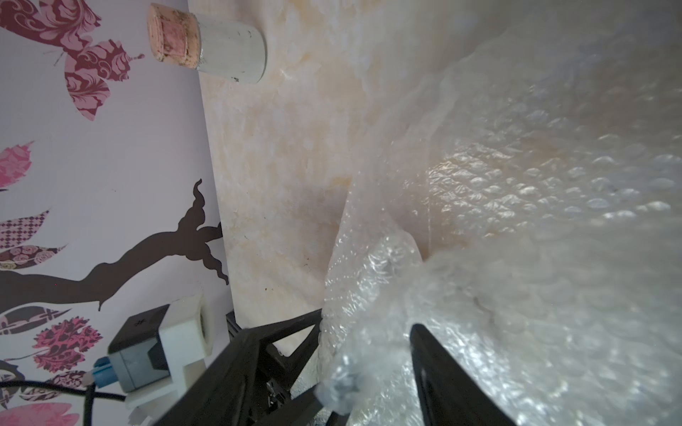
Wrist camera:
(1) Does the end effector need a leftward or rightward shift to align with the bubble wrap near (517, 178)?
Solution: Should be right.
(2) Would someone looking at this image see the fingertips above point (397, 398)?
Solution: Yes.
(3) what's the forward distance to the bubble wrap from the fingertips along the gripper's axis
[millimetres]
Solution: The bubble wrap is 80mm ahead.
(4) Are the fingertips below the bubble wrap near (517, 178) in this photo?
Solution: Yes.
